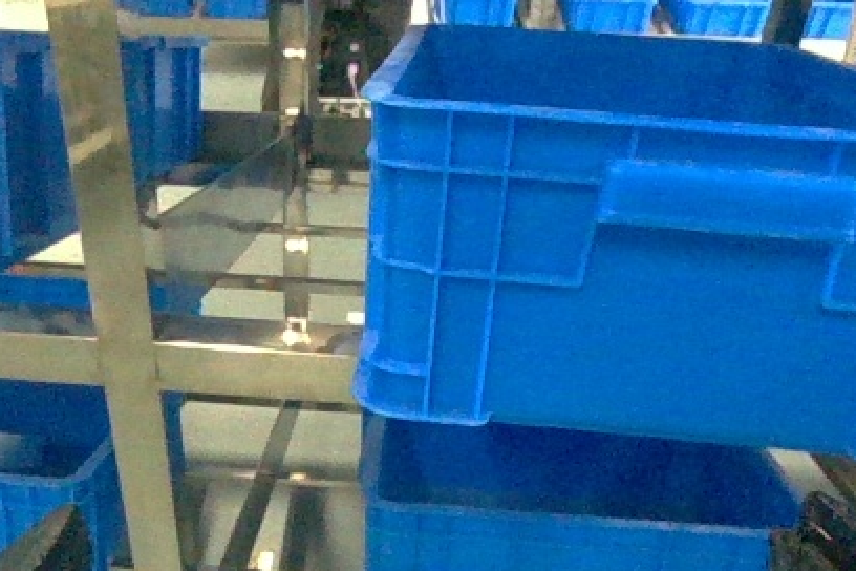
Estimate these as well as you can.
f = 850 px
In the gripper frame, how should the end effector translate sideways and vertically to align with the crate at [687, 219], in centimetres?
13.3 cm right and 8.0 cm down
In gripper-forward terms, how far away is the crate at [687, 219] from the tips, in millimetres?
272 mm
